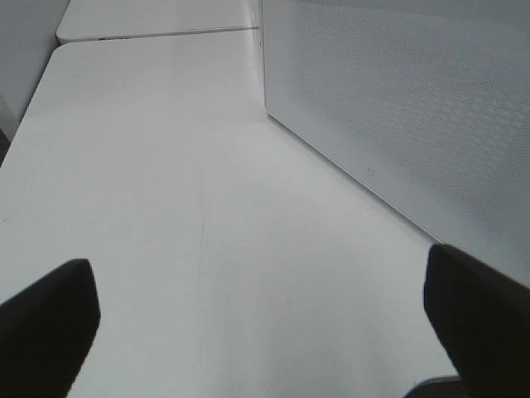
Query: How far is the white microwave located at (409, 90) from where the fingertips are, in mm? Format: JSON
Result: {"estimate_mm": 272}
